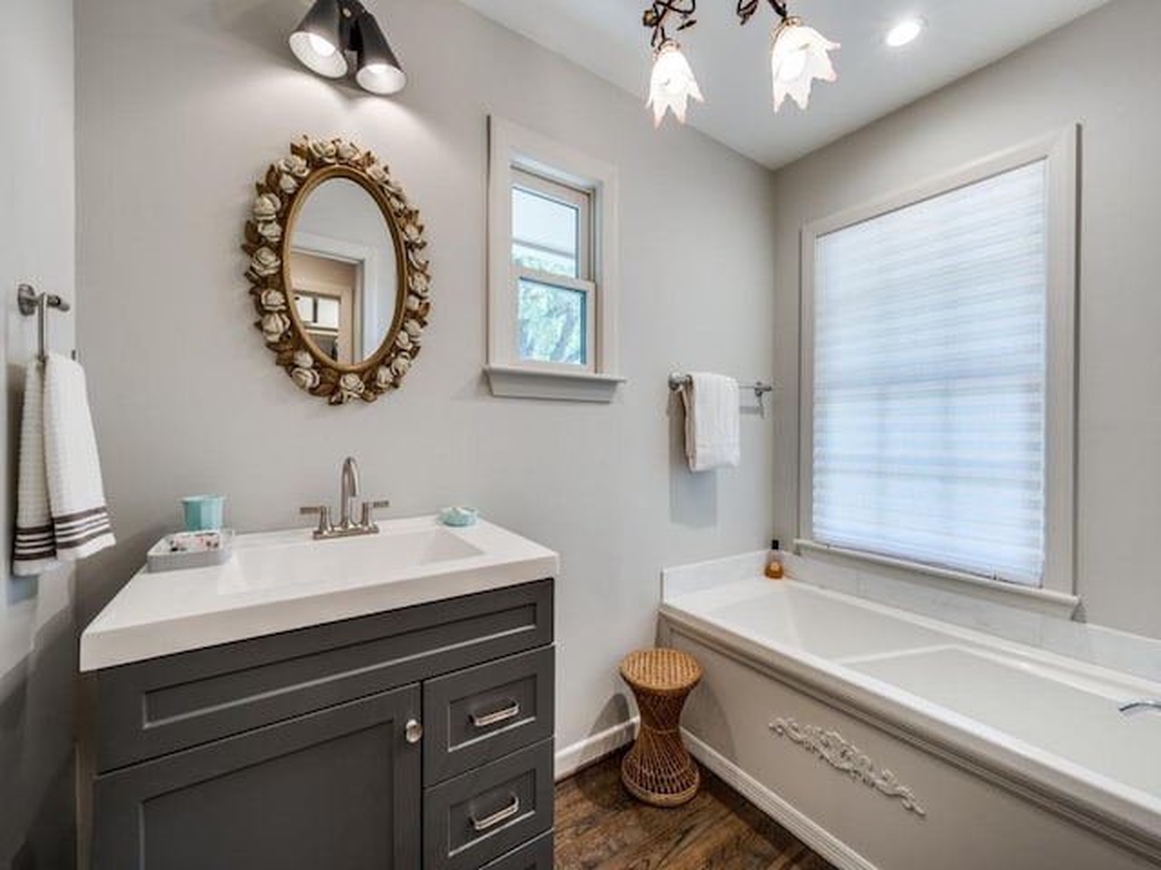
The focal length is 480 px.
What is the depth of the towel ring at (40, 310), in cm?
86.4
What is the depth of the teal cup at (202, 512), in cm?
112.5
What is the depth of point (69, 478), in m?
0.836
